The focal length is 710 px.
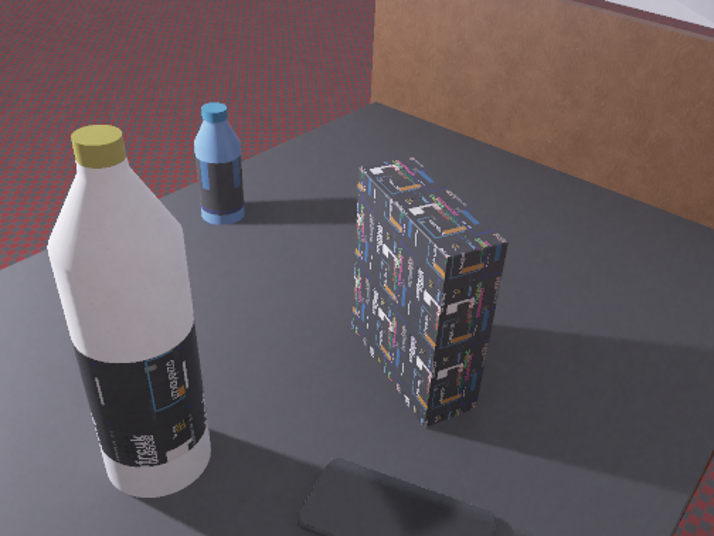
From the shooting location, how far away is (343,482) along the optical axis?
2.033ft

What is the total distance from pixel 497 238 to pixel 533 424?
0.697 ft

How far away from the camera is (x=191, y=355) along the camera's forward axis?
564mm

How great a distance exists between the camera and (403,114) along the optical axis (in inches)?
50.05

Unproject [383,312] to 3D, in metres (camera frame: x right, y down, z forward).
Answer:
(0.026, 0.044, 0.707)

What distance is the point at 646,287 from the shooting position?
87.9 centimetres

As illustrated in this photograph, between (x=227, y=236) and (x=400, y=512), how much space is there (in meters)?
0.466

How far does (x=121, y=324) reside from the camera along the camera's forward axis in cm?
50.2

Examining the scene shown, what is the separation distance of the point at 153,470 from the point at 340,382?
0.206 meters

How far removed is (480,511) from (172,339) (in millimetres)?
293

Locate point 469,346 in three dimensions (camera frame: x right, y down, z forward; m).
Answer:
(0.103, 0.072, 0.642)

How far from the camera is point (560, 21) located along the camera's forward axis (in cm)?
101.7

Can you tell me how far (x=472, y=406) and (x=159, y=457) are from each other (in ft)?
0.967

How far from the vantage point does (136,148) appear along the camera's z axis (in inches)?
106.47

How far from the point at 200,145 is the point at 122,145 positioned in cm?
43.7

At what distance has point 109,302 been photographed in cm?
49.1

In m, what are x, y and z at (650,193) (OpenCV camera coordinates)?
(0.441, -0.112, 1.040)

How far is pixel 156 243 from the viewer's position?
19.33 inches
